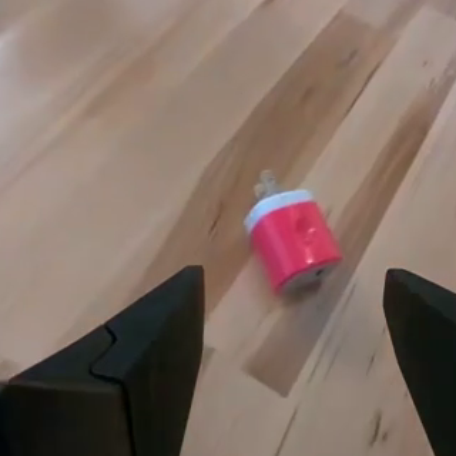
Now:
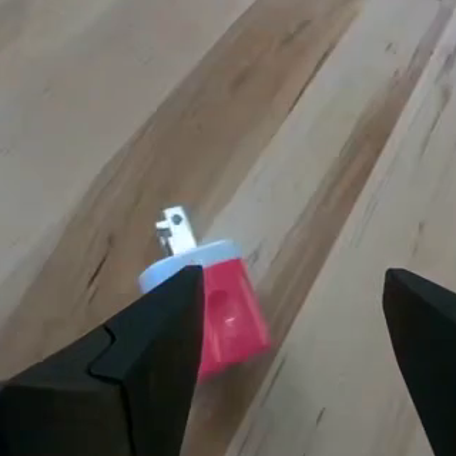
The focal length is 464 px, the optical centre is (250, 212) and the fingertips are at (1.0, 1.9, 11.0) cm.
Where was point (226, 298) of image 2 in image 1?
[308, 221]
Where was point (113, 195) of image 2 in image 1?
[220, 177]
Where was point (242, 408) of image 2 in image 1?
[327, 313]
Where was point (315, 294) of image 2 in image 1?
[377, 239]
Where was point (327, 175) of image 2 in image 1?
[379, 158]
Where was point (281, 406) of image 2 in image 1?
[354, 318]
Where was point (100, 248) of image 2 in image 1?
[215, 210]
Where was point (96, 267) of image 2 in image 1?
[213, 221]
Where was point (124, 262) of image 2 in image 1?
[233, 217]
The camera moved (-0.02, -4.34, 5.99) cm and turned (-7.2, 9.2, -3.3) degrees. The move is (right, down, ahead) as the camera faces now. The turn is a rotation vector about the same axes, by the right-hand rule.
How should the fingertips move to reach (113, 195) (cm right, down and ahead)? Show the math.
In image 1: (220, 177)
Lens distortion: small
Corrected for the turn = (220, 177) rotated by (7.2, -9.2, 3.3) degrees = (146, 112)
Shift in y = 112 − 195 = -83 px
Pixels from centre = 112 − 212 = -100 px
Depth = (focal length × move down − pixels from centre × move ahead) ÷ shift = (464 × (-4.34) − (-100) × 5.99) ÷ (-83) = (-2013.76 − (-599)) ÷ (-83) = -1414.76 ÷ (-83) = 17.0 cm
Right of the camera = (x − centre x) × depth ÷ focal length = (113 − 250) × 17.0 ÷ 464 = -5.0 cm
Down from the camera = (y − centre y) × depth ÷ focal length = (195 − 212) × 17.0 ÷ 464 = -0.6 cm
Offset = (right, down, depth) − fingertips = (-5.0, -0.6, 17.0) − (1.0, 1.9, 11.0) = (-6.0, -2.5, 6.0) cm
Between the fingers? no
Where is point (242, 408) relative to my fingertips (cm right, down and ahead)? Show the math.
In image 1: (327, 313)
Lens distortion: small
Corrected for the turn = (327, 313) rotated by (7.2, -9.2, 3.3) degrees = (247, 254)
Shift in y = 254 − 408 = -154 px
Pixels from centre = 254 − 212 = 42 px
Depth = (focal length × move down − pixels from centre × move ahead) ÷ shift = (464 × (-4.34) − 42 × 5.99) ÷ (-154) = (-2013.76 − 251.58) ÷ (-154) = -2265.34 ÷ (-154) = 14.7 cm
Right of the camera = (x − centre x) × depth ÷ focal length = (242 − 250) × 14.7 ÷ 464 = -0.3 cm
Down from the camera = (y − centre y) × depth ÷ focal length = (408 − 212) × 14.7 ÷ 464 = 6.2 cm
Offset = (right, down, depth) − fingertips = (-0.3, 6.2, 14.7) − (1.0, 1.9, 11.0) = (-1.3, 4.3, 3.7) cm
Between the fingers? no
